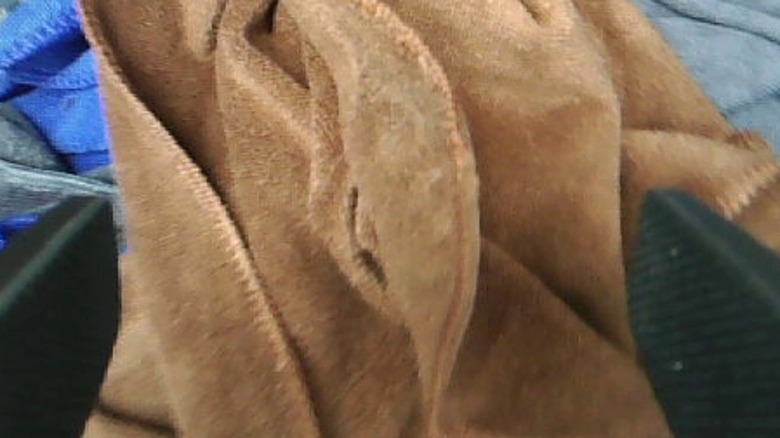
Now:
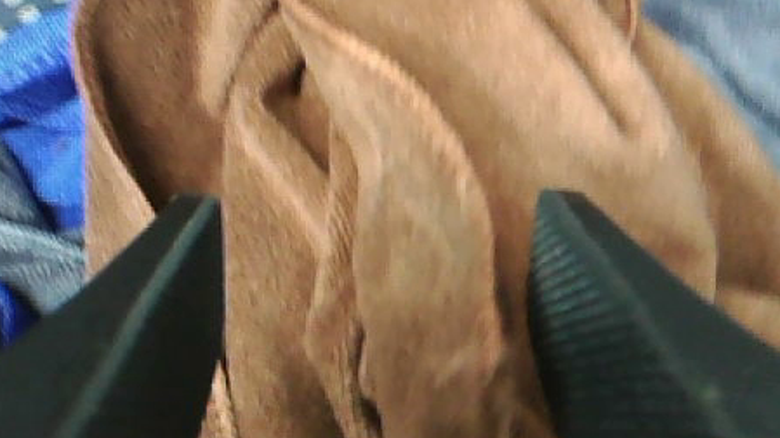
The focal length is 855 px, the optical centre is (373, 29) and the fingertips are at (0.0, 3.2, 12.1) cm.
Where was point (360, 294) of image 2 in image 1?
[354, 166]
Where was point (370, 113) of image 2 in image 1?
[343, 28]
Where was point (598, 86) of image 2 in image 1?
out of view
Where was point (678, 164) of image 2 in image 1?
[583, 41]
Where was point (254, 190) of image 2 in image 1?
[248, 111]
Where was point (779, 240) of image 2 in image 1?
[671, 92]
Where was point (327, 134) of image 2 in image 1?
[302, 57]
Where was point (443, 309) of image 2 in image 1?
[421, 159]
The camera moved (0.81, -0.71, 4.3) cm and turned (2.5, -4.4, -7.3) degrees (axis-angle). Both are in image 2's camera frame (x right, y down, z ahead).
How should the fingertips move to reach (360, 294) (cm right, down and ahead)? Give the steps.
Match in image 1: (354, 166)
Lens distortion: small
With the camera's turn undone = (354, 166) rotated by (-2.5, 4.4, 7.3) degrees = (400, 205)
Parallax in y = 205 - 294 = -89 px
Pixels from centre = 205 - 29 = 176 px
Depth = (focal length * move down - pixels from centre * move ahead) / parallax = (855 * (-0.71) - 176 * 4.3) / (-89) = (-607.05 - 756.8) / (-89) = -1363.85 / (-89) = 15.3 cm
Right of the camera = (x - centre x) * depth / focal length = (360 - 373) * 15.3 / 855 = -0.2 cm
Down from the camera = (y - centre y) * depth / focal length = (294 - 29) * 15.3 / 855 = 4.7 cm
Offset = (right, down, depth) - fingertips = (-0.2, 4.7, 15.3) - (0.0, 3.2, 12.1) = (-0.2, 1.5, 3.2) cm
Between the fingers? no
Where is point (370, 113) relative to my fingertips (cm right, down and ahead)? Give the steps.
Match in image 1: (343, 28)
Lens distortion: small
With the camera's turn undone = (343, 28) rotated by (-2.5, 4.4, 7.3) degrees = (407, 66)
Parallax in y = 66 - 113 = -47 px
Pixels from centre = 66 - 29 = 37 px
Depth = (focal length * move down - pixels from centre * move ahead) / parallax = (855 * (-0.71) - 37 * 4.3) / (-47) = (-607.05 - 159.1) / (-47) = -766.15 / (-47) = 16.3 cm
Right of the camera = (x - centre x) * depth / focal length = (370 - 373) * 16.3 / 855 = -0.1 cm
Down from the camera = (y - centre y) * depth / focal length = (113 - 29) * 16.3 / 855 = 1.6 cm
Offset = (right, down, depth) - fingertips = (-0.1, 1.6, 16.3) - (0.0, 3.2, 12.1) = (-0.1, -1.6, 4.2) cm
Between the fingers? no
